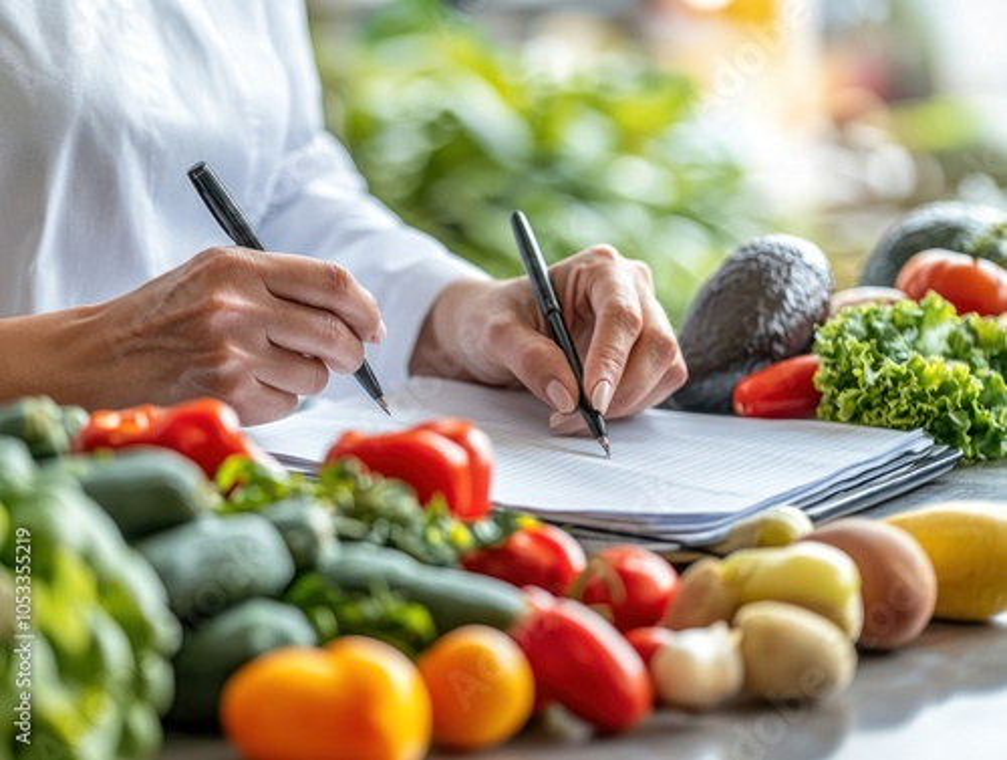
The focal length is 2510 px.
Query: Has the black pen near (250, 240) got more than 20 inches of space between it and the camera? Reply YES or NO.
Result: YES.
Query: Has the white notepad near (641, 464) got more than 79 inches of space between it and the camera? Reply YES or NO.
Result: NO.
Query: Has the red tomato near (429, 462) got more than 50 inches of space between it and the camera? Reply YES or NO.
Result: NO.
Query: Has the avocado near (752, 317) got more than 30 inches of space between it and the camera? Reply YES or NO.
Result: YES.
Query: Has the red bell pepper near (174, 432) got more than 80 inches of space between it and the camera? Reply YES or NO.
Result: NO.
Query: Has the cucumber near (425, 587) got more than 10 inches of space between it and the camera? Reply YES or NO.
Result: YES.
